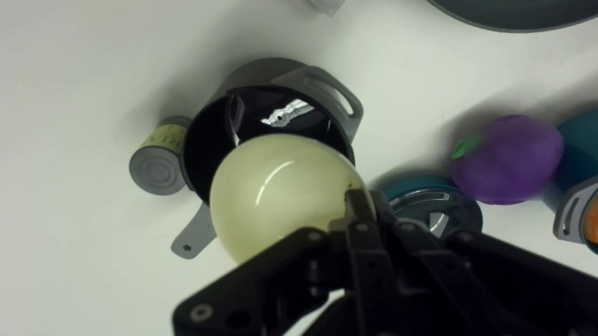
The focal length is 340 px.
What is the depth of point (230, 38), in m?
0.27
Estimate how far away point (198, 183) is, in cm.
24.5
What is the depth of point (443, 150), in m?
0.32
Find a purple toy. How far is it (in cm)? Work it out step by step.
Location: (505, 157)
Edge pixels: (507, 115), (507, 204)
Size in pixels = 204 − 115 = 89 px
True size ≈ 7.4 cm
Depth = focal length × true size ÷ size in pixels = 340 × 7.4 ÷ 89 = 28.3 cm
